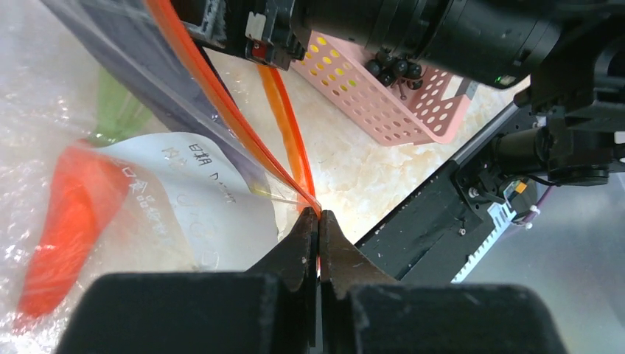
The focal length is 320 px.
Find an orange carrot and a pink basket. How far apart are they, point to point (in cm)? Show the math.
Orange carrot: at (90, 180), depth ≈ 24.8 cm
Pink basket: at (437, 113), depth ≈ 32.1 cm
Offset in the image plane ≈ 30.7 cm
Depth offset = 32.1 - 24.8 = 7.3 cm
Distance = sqrt(offset in the image plane^2 + depth offset^2) = sqrt(30.7^2 + 7.3^2) = 31.6 cm
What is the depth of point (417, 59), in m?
0.147
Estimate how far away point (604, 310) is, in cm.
53.5
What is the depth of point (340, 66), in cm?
27.5
